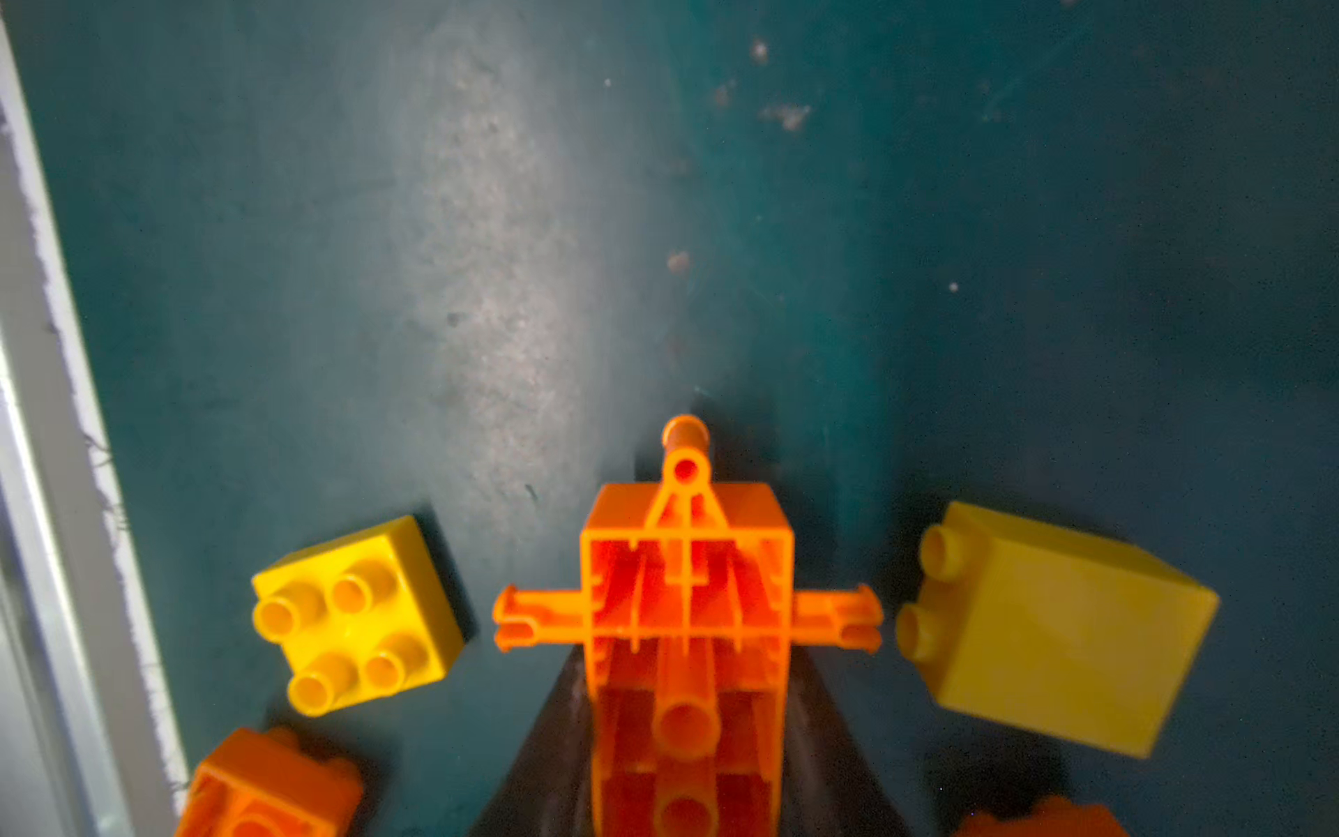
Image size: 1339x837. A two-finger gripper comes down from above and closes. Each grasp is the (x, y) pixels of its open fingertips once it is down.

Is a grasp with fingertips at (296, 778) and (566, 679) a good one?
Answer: No

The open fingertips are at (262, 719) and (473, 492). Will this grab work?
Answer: No

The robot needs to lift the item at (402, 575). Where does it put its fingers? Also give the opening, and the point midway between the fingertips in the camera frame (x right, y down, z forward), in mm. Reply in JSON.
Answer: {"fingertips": [[262, 641], [482, 575]], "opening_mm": 56, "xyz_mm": [-67, 46, 104]}

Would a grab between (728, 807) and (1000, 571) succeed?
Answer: No

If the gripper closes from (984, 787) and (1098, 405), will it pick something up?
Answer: Yes

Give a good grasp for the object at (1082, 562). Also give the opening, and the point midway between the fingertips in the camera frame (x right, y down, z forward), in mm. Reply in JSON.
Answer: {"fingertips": [[974, 728], [1067, 467]], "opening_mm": 55, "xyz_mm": [69, 41, 94]}

